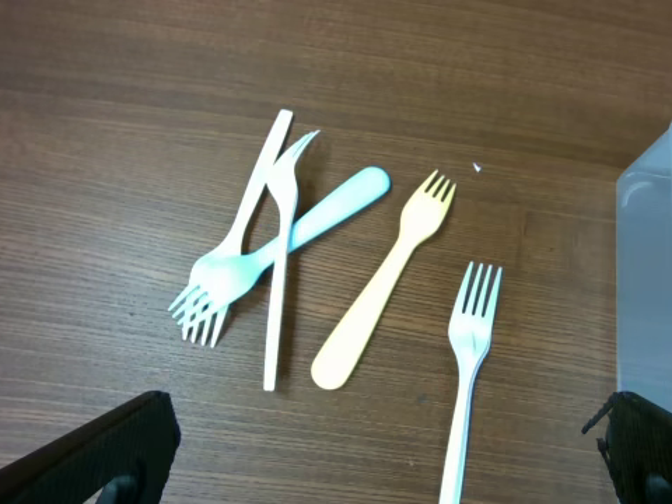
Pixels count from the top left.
Left or right of the gripper: the white fork at pixel (472,317)?
A. left
B. right
=> B
What is the remaining forward travel for the fingers to reach the white fork at pixel (472,317)?
A. 8 centimeters
B. 32 centimeters
C. 17 centimeters
=> C
hmm, the cream handle at pixel (335,361)... left of my hand or right?
A. right
B. left
=> B
How far forward along the gripper's pointing direction does the cream handle at pixel (335,361) sit relative to the gripper's fingertips?
A. 14 centimeters
B. 8 centimeters
C. 4 centimeters
=> A
